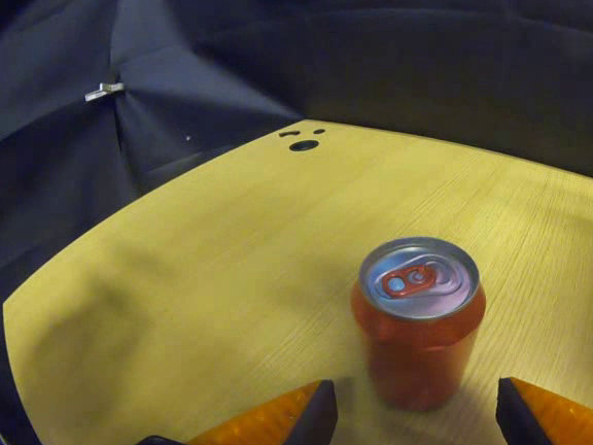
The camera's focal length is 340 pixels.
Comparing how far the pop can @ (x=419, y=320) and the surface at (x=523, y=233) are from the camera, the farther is the surface at (x=523, y=233).
